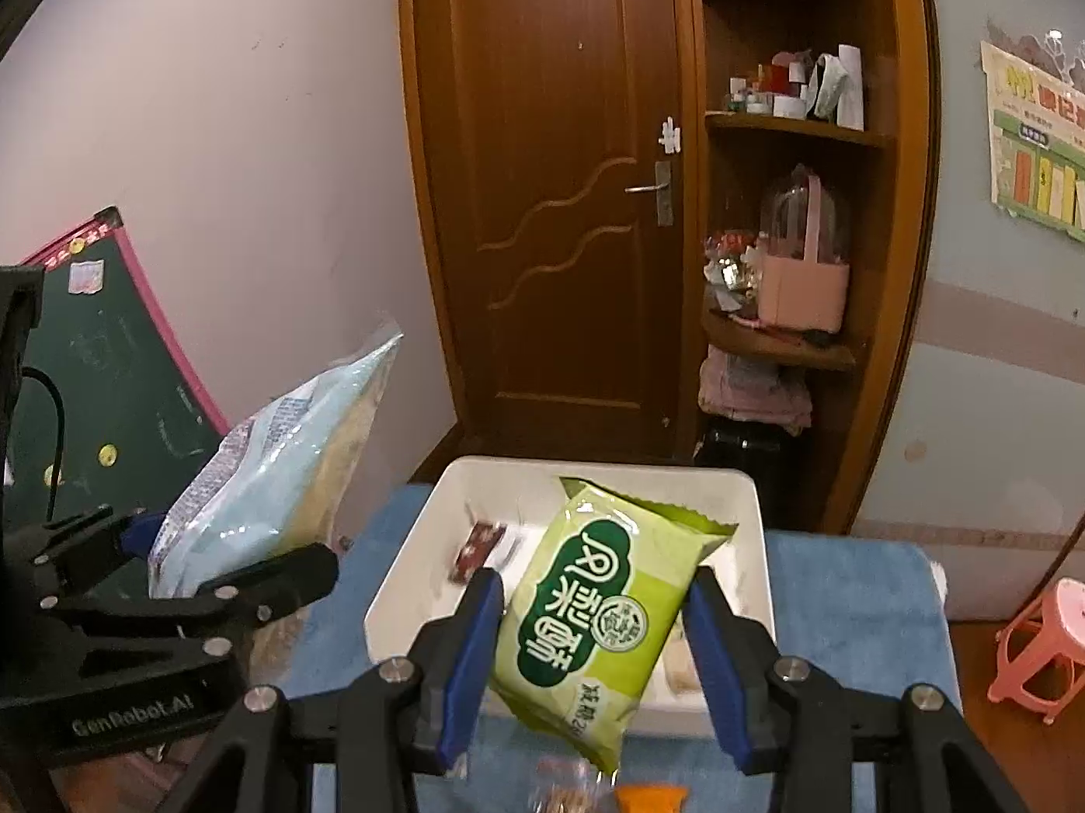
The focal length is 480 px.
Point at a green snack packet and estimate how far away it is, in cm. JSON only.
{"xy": [603, 611], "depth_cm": 10.9}
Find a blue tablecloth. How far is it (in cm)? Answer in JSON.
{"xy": [847, 595], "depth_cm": 41.9}
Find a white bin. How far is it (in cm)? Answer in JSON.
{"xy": [758, 541], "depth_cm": 38.7}
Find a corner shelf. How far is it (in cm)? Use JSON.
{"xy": [798, 129], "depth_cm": 56.2}
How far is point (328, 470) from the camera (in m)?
0.133
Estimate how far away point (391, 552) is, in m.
0.505
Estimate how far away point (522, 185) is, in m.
1.259
